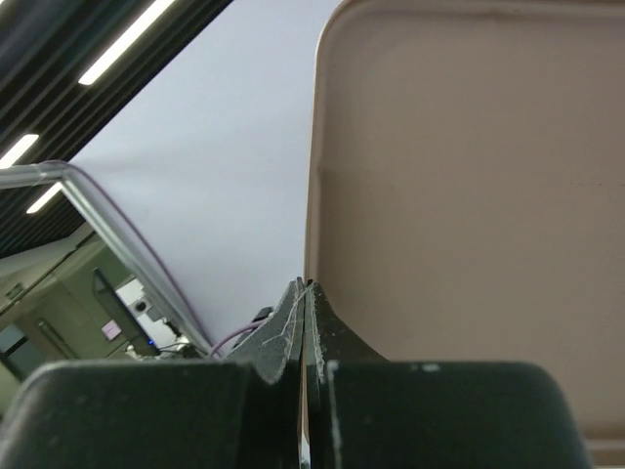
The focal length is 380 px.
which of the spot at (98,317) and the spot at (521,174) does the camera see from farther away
The spot at (98,317)
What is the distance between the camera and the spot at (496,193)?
Roughly 17.1 centimeters
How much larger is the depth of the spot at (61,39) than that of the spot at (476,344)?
Roughly 209.5 centimeters
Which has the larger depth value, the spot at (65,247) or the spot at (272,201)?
The spot at (65,247)
